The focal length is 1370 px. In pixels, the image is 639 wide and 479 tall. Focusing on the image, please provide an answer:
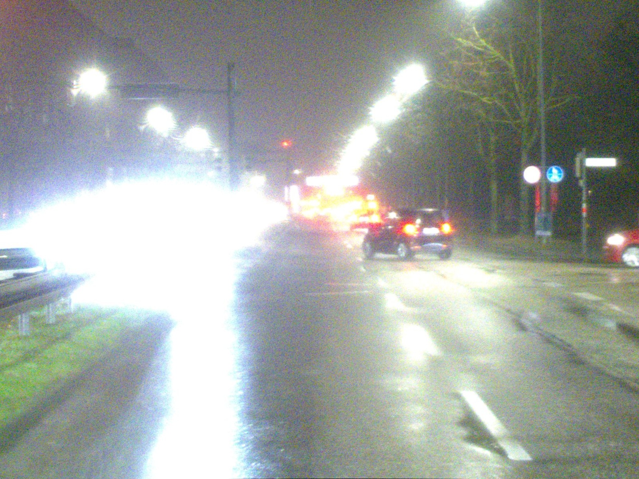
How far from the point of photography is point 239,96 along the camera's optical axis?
149 ft

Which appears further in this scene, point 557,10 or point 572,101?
point 557,10

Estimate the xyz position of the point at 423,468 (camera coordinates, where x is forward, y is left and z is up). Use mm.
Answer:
(8223, -628, -1371)

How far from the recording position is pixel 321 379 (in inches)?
501

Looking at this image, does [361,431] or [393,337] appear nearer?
[361,431]

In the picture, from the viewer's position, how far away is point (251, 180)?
42.2 meters

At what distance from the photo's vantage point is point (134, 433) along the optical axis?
9.60m

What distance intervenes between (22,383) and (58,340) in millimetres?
2857

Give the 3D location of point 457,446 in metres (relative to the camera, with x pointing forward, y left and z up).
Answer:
(9.01, -0.91, -1.36)

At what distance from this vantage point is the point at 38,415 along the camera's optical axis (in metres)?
9.48

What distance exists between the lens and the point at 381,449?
896 cm

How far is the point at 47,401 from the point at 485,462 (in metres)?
3.51

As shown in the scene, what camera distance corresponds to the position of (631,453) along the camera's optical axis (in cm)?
879

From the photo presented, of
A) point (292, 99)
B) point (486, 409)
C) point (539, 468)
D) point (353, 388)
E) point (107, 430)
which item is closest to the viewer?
point (539, 468)

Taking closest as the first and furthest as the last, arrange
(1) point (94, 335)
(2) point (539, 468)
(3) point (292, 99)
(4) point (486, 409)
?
1. (2) point (539, 468)
2. (4) point (486, 409)
3. (1) point (94, 335)
4. (3) point (292, 99)

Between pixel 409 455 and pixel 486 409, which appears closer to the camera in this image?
pixel 409 455

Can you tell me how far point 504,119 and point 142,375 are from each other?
48.3 metres

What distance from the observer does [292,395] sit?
11425mm

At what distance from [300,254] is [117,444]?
33.1 meters

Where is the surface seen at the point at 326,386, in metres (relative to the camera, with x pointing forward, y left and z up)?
(11.98, -0.07, -1.28)

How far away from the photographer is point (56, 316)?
14858 mm

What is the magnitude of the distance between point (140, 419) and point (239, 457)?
1710 mm

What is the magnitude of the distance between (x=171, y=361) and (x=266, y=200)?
93.9ft
